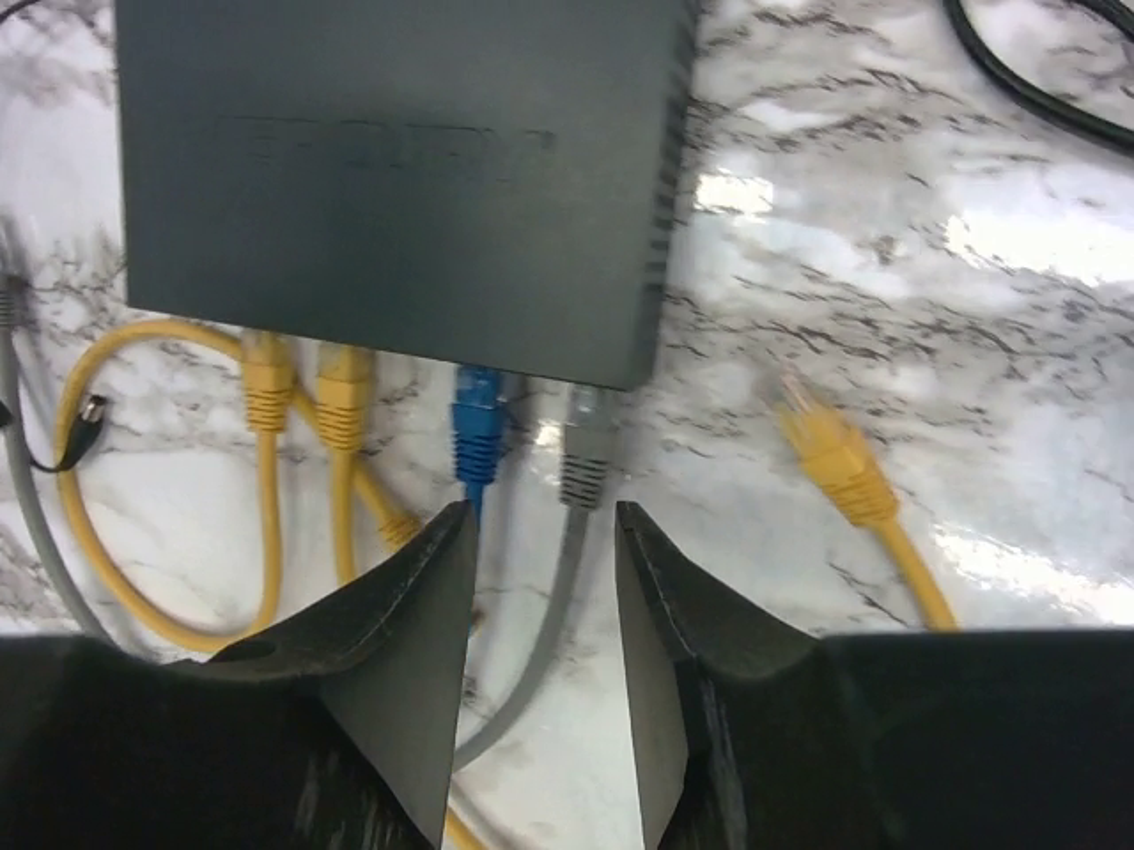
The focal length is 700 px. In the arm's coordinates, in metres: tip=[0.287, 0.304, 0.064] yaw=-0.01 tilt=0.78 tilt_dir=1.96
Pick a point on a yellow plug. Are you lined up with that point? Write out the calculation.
Yellow plug: pixel (837, 459)
Where the gripper would land if it went straight down: (591, 486)
Offset right in the image ≈ 0.058 m
Offset up in the image ≈ 0.011 m
Image right, in the arm's axes = (cos(yaw), sin(yaw)) = (cos(-0.01), sin(-0.01)) = (1.000, -0.010)
Image up, in the arm's axes = (-sin(yaw), cos(yaw)) = (0.010, 1.000)
Move = offset right * image right + offset up * image up = 0.058 * (1.000, -0.010) + 0.011 * (0.010, 1.000) = (0.058, 0.010) m
New position = tip + move = (0.287, 0.304) + (0.058, 0.010) = (0.345, 0.314) m
Distance to move = sqrt(0.058^2 + 0.010^2) = 0.059 m
Lined up (within 0.02 m)? 0.059 >= 0.02, so no
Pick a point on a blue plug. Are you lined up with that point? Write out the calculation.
Blue plug: pixel (479, 406)
Where the gripper would land if it went straight down: (591, 486)
Offset right in the image ≈ -0.030 m
Offset up in the image ≈ 0.020 m
Image right, in the arm's axes = (cos(yaw), sin(yaw)) = (cos(-0.01), sin(-0.01)) = (1.000, -0.010)
Image up, in the arm's axes = (-sin(yaw), cos(yaw)) = (0.010, 1.000)
Move = offset right * image right + offset up * image up = -0.030 * (1.000, -0.010) + 0.020 * (0.010, 1.000) = (-0.030, 0.020) m
New position = tip + move = (0.287, 0.304) + (-0.030, 0.020) = (0.257, 0.324) m
Distance to move = sqrt((-0.030)^2 + 0.020^2) = 0.036 m
Lined up (within 0.02 m)? 0.036 >= 0.02, so no
